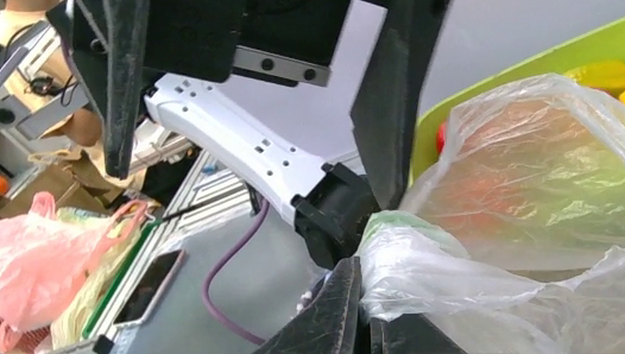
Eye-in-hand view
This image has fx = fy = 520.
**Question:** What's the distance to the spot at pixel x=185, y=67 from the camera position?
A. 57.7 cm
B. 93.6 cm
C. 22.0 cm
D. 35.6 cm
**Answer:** C. 22.0 cm

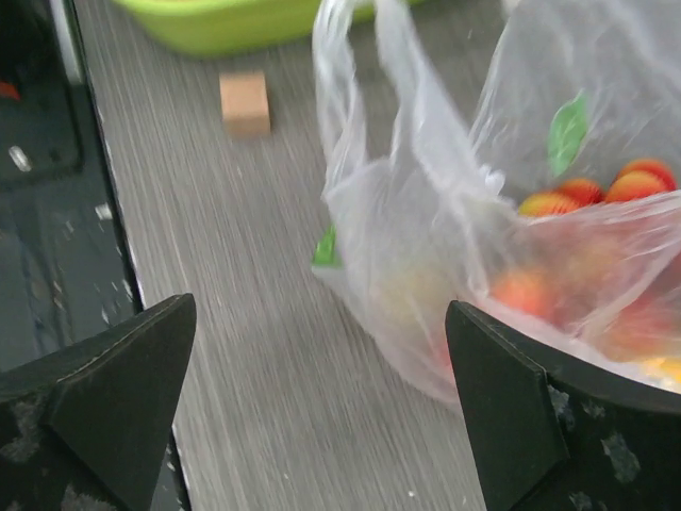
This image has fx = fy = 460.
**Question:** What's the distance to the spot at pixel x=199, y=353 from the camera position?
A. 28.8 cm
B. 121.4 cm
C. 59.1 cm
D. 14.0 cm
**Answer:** A. 28.8 cm

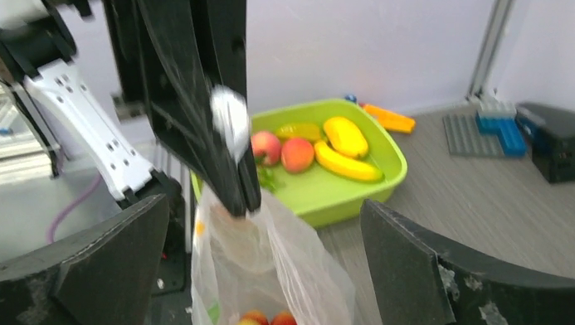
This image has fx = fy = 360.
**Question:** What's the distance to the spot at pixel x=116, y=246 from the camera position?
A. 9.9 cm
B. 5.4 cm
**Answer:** A. 9.9 cm

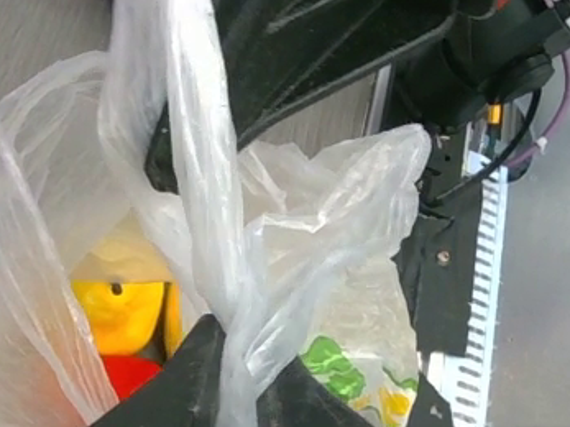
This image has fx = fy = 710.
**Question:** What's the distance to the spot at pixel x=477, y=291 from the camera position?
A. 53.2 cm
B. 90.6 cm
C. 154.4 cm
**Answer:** A. 53.2 cm

